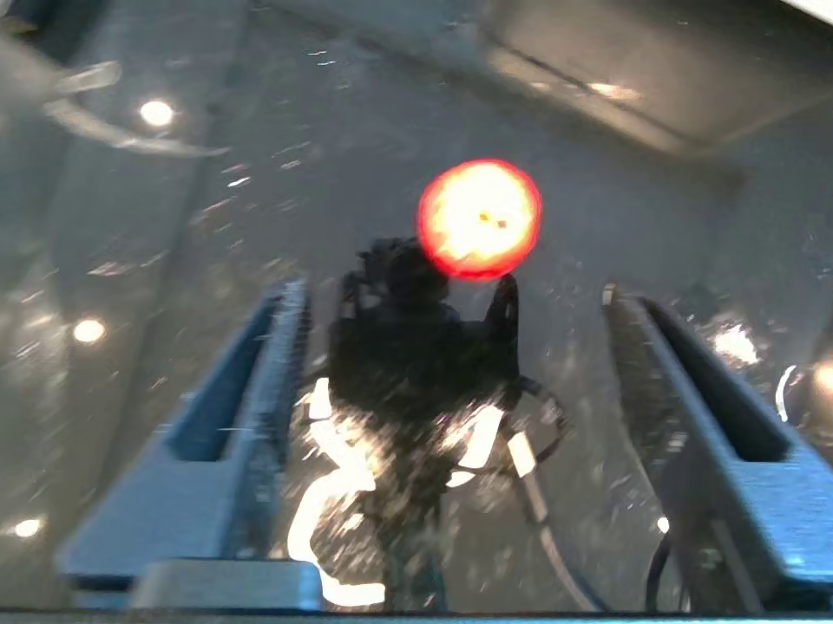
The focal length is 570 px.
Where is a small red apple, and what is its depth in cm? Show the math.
Position in the image: (482, 200)
Edges: (418, 220), (539, 220)
Apparent size = 539 − 418 = 121 px
Real size ≈ 3.5 cm
Depth = focal length × real size / apparent size = 570 × 3.5 / 121 = 16.5 cm
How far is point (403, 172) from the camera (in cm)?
18.6
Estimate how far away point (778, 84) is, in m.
0.19
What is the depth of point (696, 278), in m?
0.19
